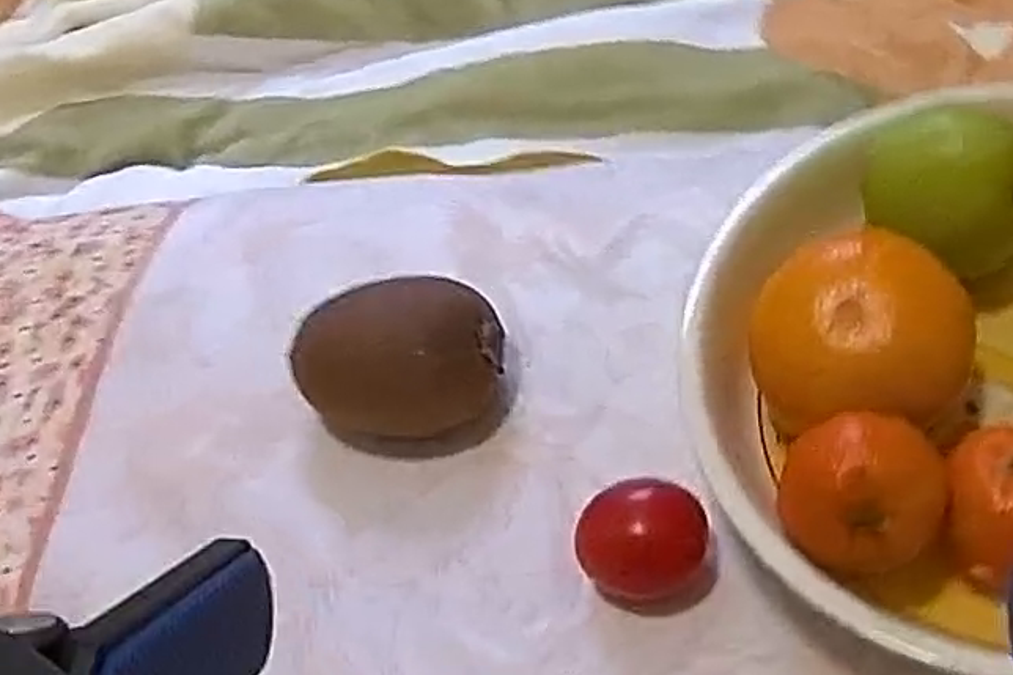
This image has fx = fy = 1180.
Prompt: i need the depth for the brown kiwi at (394, 361)
Response: 32.9 centimetres

Prompt: How far is the glossy red tomato at (637, 538) from where the picture was taken?
Response: 28.7 centimetres

Prompt: Teleop here, how wide is the glossy red tomato at (637, 538) so I can set the jaws?
Response: 3.4 centimetres

